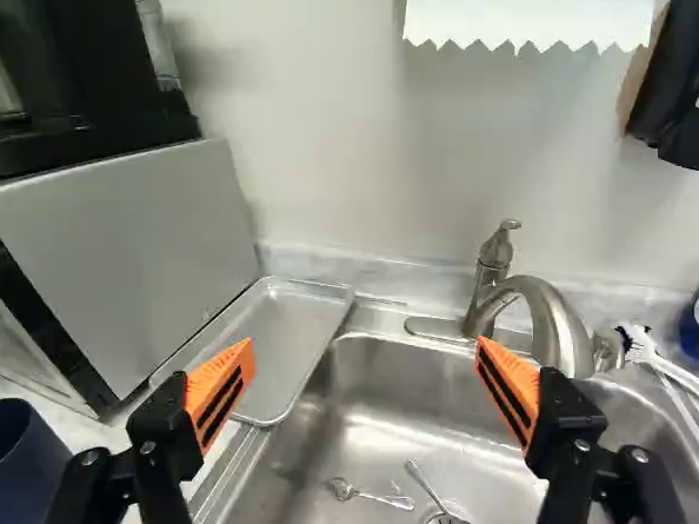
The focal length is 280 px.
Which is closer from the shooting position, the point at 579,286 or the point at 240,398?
the point at 240,398

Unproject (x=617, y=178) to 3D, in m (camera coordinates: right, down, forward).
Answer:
(0.413, -0.129, 0.416)

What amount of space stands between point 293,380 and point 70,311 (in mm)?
284

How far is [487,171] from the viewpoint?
473 millimetres

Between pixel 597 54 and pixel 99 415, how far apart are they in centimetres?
81.0

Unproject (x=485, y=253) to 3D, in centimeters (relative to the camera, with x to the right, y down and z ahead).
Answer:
(20.9, -1.2, 42.4)

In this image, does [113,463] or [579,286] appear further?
[579,286]

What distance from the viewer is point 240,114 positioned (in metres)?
0.565

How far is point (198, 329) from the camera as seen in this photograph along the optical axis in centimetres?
50.5

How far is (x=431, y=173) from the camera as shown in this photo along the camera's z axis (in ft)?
1.655

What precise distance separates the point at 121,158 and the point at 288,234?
338 mm

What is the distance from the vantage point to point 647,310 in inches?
17.95

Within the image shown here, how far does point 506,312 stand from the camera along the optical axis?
1.776 feet

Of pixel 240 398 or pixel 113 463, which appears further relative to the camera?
pixel 240 398

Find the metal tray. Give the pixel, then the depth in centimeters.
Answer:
(291, 342), 50.8 centimeters

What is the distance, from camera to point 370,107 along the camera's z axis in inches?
19.22

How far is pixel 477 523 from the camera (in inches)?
16.57

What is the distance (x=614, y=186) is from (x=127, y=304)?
735 mm

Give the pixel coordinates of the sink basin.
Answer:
(375, 448)
